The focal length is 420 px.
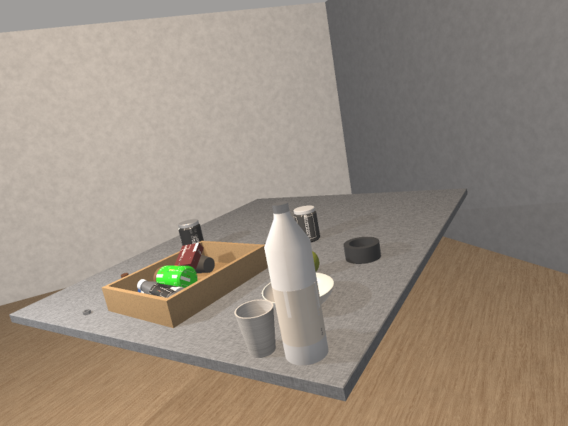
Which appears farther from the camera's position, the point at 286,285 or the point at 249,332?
the point at 249,332

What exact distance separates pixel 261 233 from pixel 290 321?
0.98m

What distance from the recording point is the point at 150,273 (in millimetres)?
1323

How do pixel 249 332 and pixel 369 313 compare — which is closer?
pixel 249 332

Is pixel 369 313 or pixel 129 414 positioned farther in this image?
pixel 129 414

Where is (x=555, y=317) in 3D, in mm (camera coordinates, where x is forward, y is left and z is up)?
(2333, -1522, -583)

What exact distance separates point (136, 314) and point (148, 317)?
0.06 metres

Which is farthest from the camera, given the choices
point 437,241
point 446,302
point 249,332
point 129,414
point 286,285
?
point 446,302

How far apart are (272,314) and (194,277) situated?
1.477 ft

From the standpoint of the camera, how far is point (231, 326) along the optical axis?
3.268 feet

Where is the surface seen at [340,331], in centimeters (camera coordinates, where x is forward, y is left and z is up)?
(89.0, -12.1, -25.4)

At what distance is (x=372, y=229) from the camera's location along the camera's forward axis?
1534 mm

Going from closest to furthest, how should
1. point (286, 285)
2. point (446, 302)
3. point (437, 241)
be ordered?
point (286, 285)
point (437, 241)
point (446, 302)

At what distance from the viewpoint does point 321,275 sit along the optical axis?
1090 millimetres

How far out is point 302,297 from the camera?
2.507ft

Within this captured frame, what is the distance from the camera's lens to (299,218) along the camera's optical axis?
58.73 inches

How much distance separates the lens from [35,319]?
1257 millimetres

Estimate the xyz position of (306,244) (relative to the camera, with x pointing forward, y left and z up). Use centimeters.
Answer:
(75.8, -4.1, -5.8)

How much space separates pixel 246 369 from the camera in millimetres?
829

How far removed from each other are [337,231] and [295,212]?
0.20 metres

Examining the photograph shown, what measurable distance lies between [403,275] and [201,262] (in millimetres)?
626

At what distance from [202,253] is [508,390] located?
1489 millimetres

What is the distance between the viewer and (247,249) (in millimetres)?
1367
